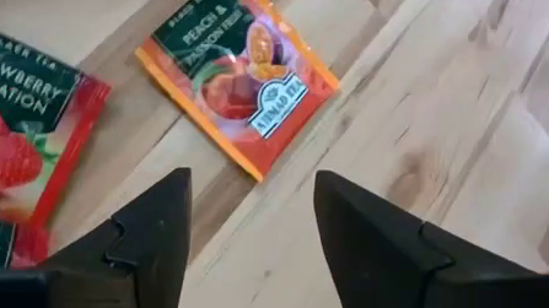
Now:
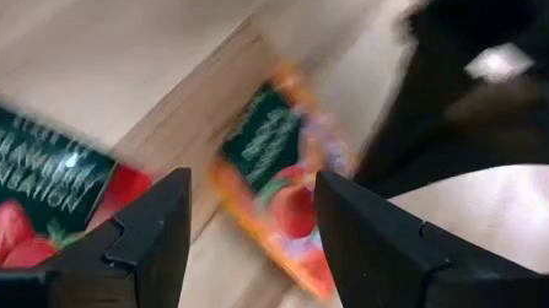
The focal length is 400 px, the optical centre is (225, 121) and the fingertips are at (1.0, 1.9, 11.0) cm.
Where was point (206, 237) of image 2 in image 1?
[168, 139]
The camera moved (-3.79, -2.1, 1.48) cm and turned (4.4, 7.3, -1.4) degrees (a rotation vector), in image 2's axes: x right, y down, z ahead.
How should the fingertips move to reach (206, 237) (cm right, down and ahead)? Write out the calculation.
In image 1: (168, 139)
Lens distortion: small
Without the rotation = (168, 139) rotated by (-4.4, -7.3, 1.4) degrees = (113, 169)
Shift in x = 113 − 206 = -93 px
Pixels from centre = 113 − 225 = -112 px
Depth = (focal length × move right − pixels from centre × move ahead) / shift = (400 × (-3.79) − (-112) × 1.48) / (-93) = (-1516 − (-165.76)) / (-93) = -1350.24 / (-93) = 14.5 cm
Right of the camera = (x − centre x) × depth / focal length = (206 − 225) × 14.5 / 400 = -0.7 cm
Down from the camera = (y − centre y) × depth / focal length = (237 − 121) × 14.5 / 400 = 4.2 cm
Offset = (right, down, depth) − fingertips = (-0.7, 4.2, 14.5) − (1.0, 1.9, 11.0) = (-1.7, 2.3, 3.5) cm
Between the fingers? no
